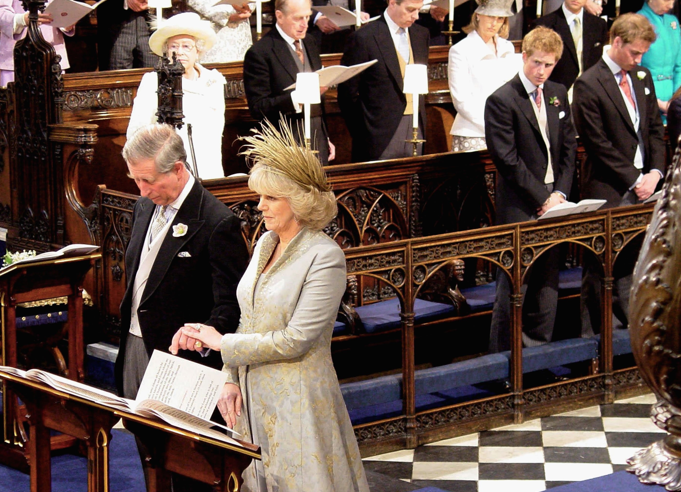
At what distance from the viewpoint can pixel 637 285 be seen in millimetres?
1907

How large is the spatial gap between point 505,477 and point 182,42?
275 cm

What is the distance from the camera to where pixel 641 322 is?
1.88 m

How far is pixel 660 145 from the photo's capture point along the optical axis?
503 inches

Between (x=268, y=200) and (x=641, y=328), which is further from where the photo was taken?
(x=268, y=200)

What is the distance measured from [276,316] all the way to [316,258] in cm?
20

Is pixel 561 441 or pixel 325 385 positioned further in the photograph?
pixel 561 441

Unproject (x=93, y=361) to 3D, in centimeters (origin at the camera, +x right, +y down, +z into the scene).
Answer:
(-127, 59, 1099)

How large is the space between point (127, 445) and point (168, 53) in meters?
2.46

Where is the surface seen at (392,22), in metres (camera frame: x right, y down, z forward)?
(0.33, -1.40, 13.40)

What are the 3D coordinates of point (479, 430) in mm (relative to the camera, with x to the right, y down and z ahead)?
(709, 941, 10907)

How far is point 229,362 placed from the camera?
5.92 m

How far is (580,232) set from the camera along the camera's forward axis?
11.6m

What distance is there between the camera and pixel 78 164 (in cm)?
1175

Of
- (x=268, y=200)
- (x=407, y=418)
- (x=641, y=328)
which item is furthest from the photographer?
(x=407, y=418)

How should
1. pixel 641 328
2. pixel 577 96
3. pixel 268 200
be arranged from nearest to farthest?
pixel 641 328, pixel 268 200, pixel 577 96

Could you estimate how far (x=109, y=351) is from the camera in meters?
10.7

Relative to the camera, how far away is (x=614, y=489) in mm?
7852

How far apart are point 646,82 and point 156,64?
12.3 feet

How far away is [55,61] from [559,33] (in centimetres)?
469

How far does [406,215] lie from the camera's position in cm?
1252

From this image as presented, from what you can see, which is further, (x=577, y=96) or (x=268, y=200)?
(x=577, y=96)

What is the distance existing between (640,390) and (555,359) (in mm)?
749
